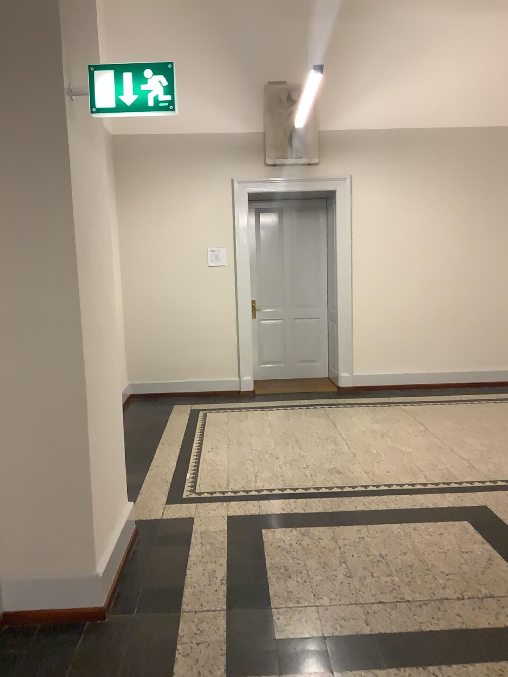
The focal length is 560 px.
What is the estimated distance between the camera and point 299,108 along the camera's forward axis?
477cm

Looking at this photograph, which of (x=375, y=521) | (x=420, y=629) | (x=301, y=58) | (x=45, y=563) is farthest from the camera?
(x=301, y=58)

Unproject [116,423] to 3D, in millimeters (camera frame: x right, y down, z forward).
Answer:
(-695, 469, 2865)

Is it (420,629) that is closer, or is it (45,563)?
(420,629)

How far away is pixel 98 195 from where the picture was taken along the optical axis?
2.76 metres

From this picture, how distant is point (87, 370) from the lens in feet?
8.38

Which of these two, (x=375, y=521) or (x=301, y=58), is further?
(x=301, y=58)

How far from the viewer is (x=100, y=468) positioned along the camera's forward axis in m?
2.62

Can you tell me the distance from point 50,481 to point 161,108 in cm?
166

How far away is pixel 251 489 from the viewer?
148 inches

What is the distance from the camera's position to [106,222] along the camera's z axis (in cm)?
290

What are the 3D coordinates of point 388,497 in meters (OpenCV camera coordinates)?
(0.87, 1.06, 3.60)

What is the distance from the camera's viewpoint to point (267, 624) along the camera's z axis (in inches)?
93.6

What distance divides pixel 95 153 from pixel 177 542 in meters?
2.07

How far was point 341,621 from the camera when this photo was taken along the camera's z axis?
2385 millimetres

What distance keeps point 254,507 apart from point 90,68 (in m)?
2.56

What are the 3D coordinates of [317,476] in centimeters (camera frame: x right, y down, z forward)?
(46, 102, 397)

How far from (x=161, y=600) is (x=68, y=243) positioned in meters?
1.63

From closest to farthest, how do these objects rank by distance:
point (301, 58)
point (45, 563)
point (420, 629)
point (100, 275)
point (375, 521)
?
point (420, 629) < point (45, 563) < point (100, 275) < point (375, 521) < point (301, 58)

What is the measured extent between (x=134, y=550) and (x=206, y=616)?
705 millimetres

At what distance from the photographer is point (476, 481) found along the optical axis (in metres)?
3.81

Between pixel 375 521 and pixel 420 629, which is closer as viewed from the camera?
pixel 420 629

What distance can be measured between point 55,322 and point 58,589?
3.87 ft
